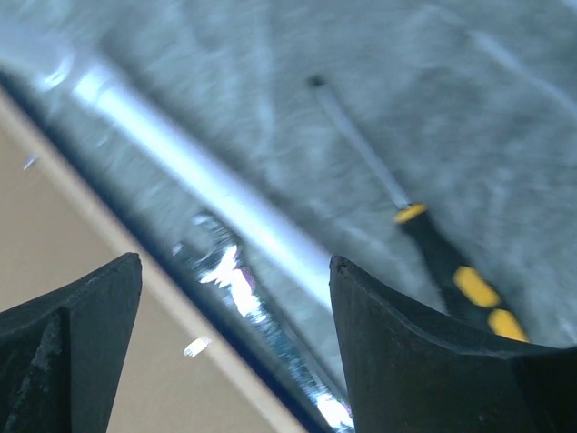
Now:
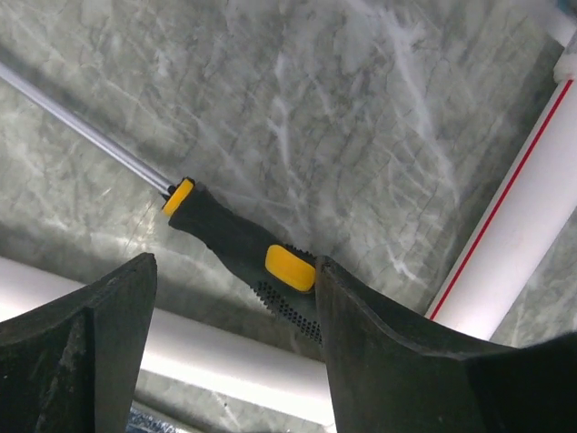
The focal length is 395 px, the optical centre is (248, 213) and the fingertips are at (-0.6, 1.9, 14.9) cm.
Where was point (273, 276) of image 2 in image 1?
[457, 287]
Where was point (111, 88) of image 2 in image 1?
[390, 131]
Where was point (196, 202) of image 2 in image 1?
[419, 221]
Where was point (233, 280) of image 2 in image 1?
[424, 285]
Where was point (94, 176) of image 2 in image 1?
[353, 181]
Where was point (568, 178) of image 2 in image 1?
out of view
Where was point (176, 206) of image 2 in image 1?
[407, 219]
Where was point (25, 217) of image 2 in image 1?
[299, 193]
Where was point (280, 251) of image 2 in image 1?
[468, 273]
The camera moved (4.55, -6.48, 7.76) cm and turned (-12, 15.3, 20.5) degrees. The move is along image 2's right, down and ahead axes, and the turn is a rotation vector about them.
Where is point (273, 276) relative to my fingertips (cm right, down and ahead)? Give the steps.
Same point in image 1: (457, 287)
Lens distortion: small
With the camera's turn undone = (457, 287) rotated by (12, -15.3, -20.5) degrees = (335, 149)
Parallax in y = 149 − 276 = -127 px
Pixels from centre = 149 − 213 = -64 px
Depth = (focal length × move down − pixels from centre × move ahead) / parallax = (395 × (-6.48) − (-64) × 7.76) / (-127) = (-2559.6 − (-496.64)) / (-127) = -2062.96 / (-127) = 16.2 cm
Right of the camera = (x − centre x) × depth / focal length = (273 − 248) × 16.2 / 395 = 1.0 cm
Down from the camera = (y − centre y) × depth / focal length = (276 − 213) × 16.2 / 395 = 2.6 cm
From the fingertips = (right, down, depth) − fingertips = (1.0, 2.6, 16.2) − (-0.6, 1.9, 14.9) = (1.6, 0.7, 1.3) cm
Between the fingers? maybe
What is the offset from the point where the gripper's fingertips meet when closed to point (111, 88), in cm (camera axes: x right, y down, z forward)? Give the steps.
Same point in image 1: (390, 131)
Lens distortion: small
With the camera's turn undone = (390, 131) rotated by (12, -15.3, -20.5) degrees = (234, 19)
Parallax in x = 234 − 111 = 123 px
Pixels from centre = 234 − 248 = -14 px
Depth = (focal length × move right − pixels from centre × move ahead) / parallax = (395 × 4.55 − (-14) × 7.76) / 123 = (1797.25 − (-108.64)) / 123 = 1905.89 / 123 = 15.5 cm
Right of the camera = (x − centre x) × depth / focal length = (111 − 248) × 15.5 / 395 = -5.4 cm
Down from the camera = (y − centre y) × depth / focal length = (88 − 213) × 15.5 / 395 = -4.9 cm
From the fingertips = (right, down, depth) − fingertips = (-5.4, -4.9, 15.5) − (-0.6, 1.9, 14.9) = (-4.8, -6.8, 0.6) cm
Between the fingers? no
